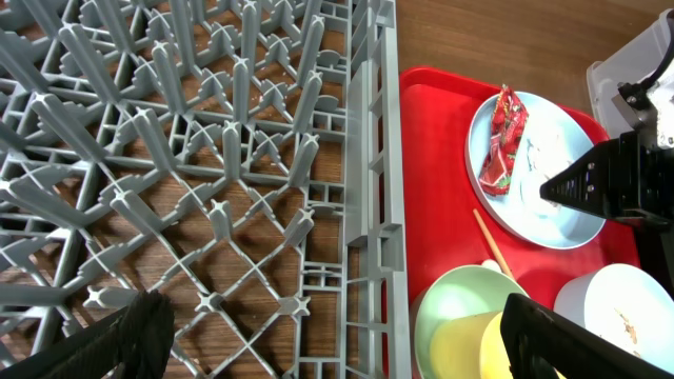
Hey, is the pale blue-white plate at (562,230) within 700mm of your fingertips right now?
A: Yes B: No
A
Q: how far are the fingertips from the red tray at (443,96)?
A: 731mm B: 350mm C: 1527mm D: 3191mm
B
